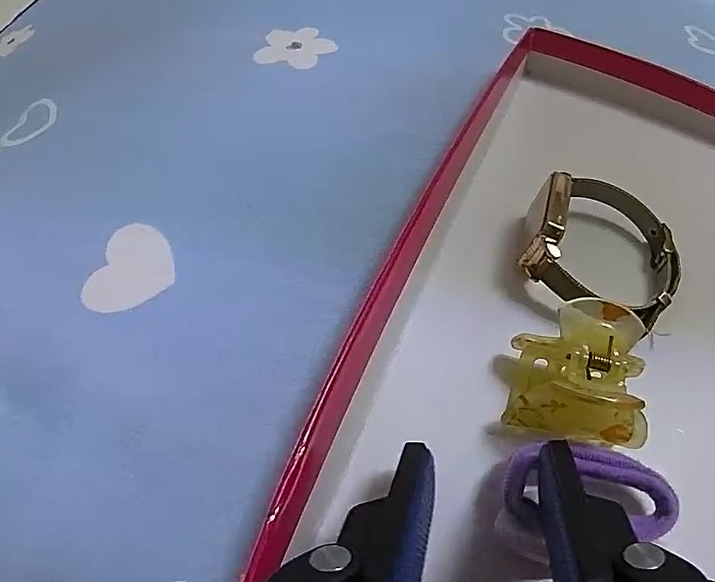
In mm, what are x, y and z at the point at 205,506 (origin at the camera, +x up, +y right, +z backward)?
(-55, -43, -129)

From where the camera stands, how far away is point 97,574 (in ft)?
0.383

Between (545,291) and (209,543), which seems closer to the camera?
(209,543)

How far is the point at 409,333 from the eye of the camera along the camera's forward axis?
159 mm

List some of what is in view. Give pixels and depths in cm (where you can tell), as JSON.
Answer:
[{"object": "purple hair tie", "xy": [612, 485]}, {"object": "gold watch", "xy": [597, 243], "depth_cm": 18.0}, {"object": "red-rimmed white tray", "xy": [382, 294], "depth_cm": 14.0}]

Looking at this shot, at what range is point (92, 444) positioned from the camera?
5.49 inches

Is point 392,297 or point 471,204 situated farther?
point 471,204

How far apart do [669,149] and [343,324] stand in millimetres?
178

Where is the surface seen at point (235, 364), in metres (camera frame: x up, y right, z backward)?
(-0.021, -0.037, -0.155)

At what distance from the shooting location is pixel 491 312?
163 millimetres

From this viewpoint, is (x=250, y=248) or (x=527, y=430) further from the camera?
(x=250, y=248)

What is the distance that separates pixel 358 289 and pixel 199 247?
2.36 inches

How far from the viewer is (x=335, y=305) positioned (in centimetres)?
16.6

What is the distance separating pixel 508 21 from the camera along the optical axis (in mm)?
278

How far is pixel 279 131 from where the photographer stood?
21.8 cm

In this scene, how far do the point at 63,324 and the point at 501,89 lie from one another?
0.196 metres

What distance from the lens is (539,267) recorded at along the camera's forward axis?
15.8 cm

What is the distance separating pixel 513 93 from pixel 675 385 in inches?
6.16
